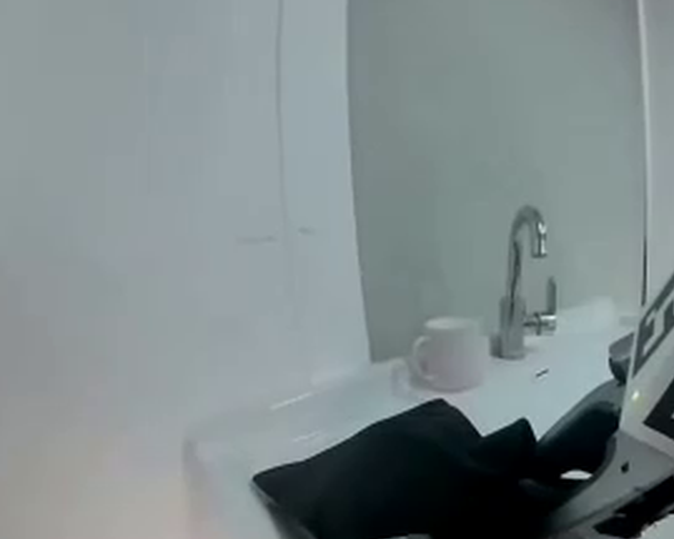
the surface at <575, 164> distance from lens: 38.3 inches.
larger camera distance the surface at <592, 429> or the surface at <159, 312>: The surface at <159, 312>.
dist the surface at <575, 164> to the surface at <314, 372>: 38.2 inches.
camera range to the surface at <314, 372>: 19.5 inches.
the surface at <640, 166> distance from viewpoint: 48.5 inches.
